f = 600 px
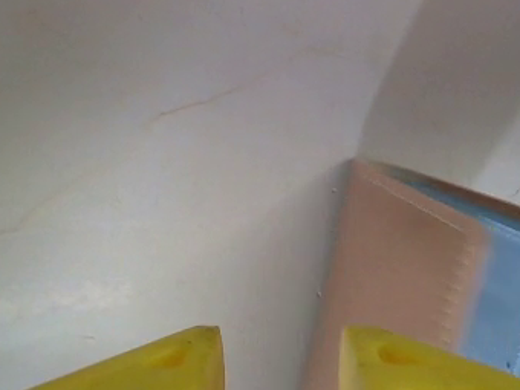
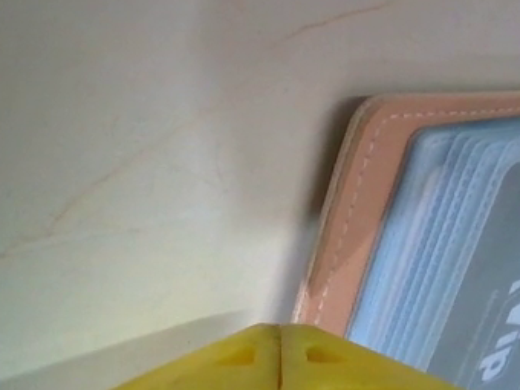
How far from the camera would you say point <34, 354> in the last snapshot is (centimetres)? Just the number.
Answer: 8.1
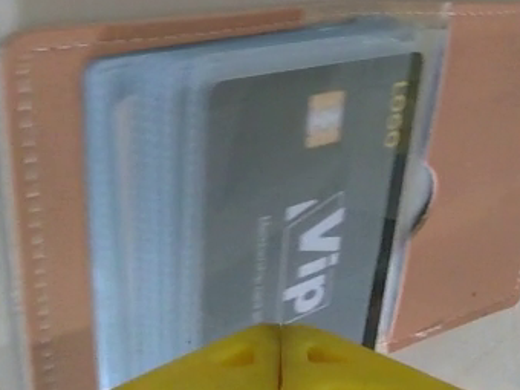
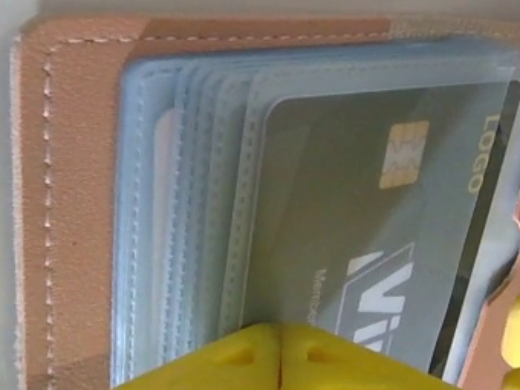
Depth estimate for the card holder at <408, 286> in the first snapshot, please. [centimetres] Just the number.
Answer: 16.8
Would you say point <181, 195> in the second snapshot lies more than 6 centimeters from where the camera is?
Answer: Yes.
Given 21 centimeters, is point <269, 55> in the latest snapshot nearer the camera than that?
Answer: Yes.
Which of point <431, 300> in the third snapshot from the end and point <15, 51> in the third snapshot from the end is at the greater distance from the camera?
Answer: point <431, 300> in the third snapshot from the end
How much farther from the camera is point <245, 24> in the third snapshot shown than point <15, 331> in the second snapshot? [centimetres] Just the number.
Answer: 3.5
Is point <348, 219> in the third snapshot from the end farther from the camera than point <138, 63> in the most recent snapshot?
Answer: Yes.
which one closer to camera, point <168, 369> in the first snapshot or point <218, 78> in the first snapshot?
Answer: point <168, 369> in the first snapshot
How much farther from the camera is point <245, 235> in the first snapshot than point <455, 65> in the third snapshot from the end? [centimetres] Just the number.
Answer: 7.4
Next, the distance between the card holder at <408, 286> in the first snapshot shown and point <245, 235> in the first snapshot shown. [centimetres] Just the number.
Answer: 4.8
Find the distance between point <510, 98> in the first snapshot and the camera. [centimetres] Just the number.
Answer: 24.4
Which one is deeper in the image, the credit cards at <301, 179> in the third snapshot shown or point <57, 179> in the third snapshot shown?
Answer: credit cards at <301, 179> in the third snapshot shown
